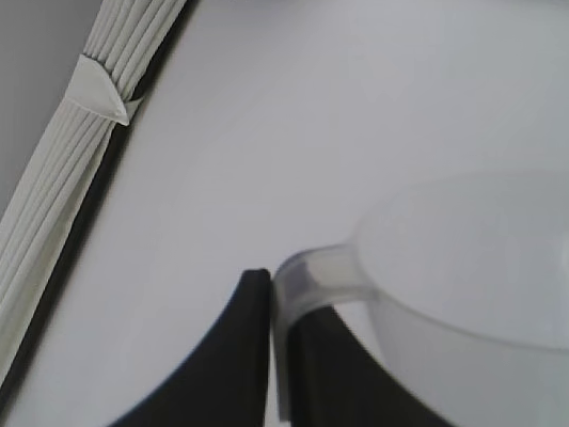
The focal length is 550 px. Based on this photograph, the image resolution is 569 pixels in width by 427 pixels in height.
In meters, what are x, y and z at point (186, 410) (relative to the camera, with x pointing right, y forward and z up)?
(-0.012, 0.071, -0.025)

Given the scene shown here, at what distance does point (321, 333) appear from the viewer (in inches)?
3.64

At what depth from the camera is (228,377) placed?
0.08m

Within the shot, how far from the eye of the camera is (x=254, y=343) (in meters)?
0.09

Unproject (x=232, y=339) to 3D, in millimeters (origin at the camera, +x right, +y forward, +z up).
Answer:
(-8, 90, -20)

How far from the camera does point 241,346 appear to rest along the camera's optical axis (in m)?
0.09

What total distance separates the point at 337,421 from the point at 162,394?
24 millimetres

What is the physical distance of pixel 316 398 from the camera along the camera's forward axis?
7.4cm

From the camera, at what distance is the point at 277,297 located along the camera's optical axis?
107 millimetres

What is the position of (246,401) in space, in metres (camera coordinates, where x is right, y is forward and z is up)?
(-0.005, 0.074, -0.025)

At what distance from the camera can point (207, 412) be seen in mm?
71

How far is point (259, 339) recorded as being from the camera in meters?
0.09

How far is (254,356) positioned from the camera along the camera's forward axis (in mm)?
87
